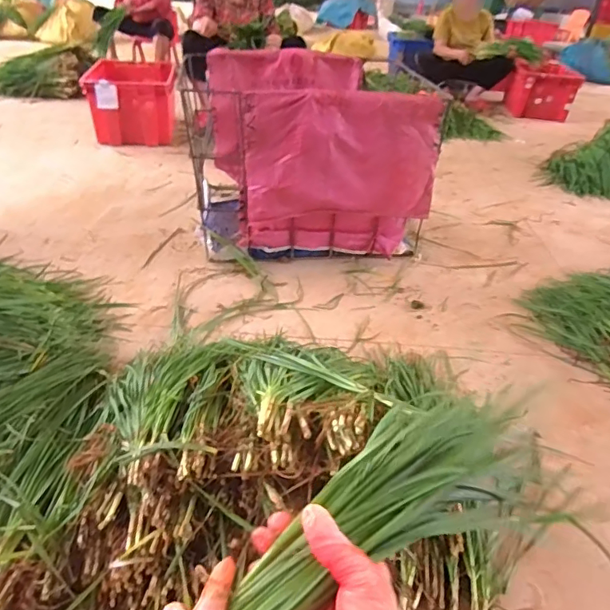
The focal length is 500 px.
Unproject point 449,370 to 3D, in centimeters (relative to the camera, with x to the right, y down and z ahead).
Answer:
(37.4, 16.8, 129.4)

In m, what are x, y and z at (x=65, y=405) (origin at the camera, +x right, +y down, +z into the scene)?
(-0.511, 0.214, 1.071)

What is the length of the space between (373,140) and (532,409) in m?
0.85

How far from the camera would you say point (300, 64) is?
6.042 feet

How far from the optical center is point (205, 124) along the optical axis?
1.95 m

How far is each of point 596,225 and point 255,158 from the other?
1512 millimetres

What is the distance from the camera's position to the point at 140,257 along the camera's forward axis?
1.67 meters

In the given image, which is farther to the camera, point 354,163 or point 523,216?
point 523,216

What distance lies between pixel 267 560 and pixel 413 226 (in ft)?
5.18

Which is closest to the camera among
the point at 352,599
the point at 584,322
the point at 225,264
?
the point at 352,599

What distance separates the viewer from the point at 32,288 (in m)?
1.29

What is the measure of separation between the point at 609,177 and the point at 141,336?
7.453ft

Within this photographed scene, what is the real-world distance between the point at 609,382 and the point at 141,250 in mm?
1454

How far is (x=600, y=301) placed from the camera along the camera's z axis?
58.72 inches

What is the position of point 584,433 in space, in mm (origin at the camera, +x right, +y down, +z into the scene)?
(640, 294, 1150)

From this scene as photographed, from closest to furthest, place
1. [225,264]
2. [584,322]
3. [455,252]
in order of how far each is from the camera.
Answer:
[584,322] → [225,264] → [455,252]

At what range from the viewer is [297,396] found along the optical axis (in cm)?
79.7

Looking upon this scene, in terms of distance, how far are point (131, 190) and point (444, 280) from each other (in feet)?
4.30

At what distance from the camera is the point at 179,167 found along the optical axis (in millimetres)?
2327

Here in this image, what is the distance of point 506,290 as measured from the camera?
1633 mm

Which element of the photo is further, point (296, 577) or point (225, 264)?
point (225, 264)

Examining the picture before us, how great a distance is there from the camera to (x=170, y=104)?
247.8 cm
